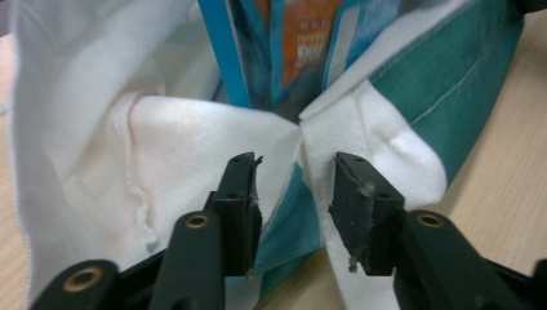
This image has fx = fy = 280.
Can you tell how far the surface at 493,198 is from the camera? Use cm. 15cm
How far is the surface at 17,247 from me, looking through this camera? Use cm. 16cm
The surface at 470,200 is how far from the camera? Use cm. 15cm
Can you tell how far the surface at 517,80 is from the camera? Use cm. 20cm
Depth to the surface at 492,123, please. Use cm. 18cm
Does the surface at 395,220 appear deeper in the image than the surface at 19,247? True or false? false
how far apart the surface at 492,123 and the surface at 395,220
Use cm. 16cm
